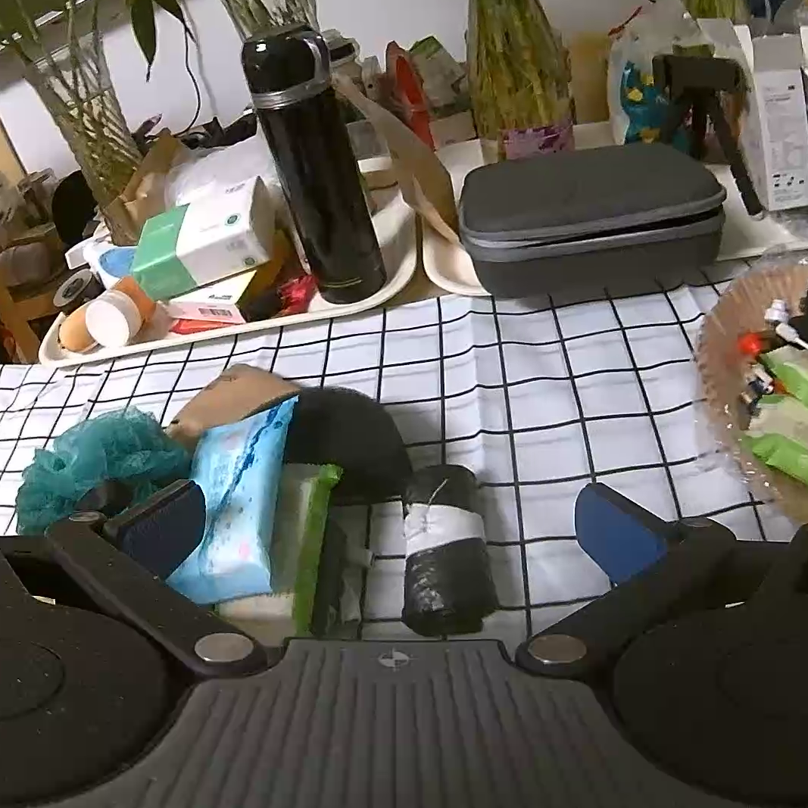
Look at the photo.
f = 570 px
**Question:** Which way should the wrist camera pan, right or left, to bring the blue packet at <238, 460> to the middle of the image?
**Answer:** Left

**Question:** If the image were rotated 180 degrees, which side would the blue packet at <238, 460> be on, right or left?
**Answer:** Right

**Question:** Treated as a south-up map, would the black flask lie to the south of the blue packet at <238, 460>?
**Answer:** Yes

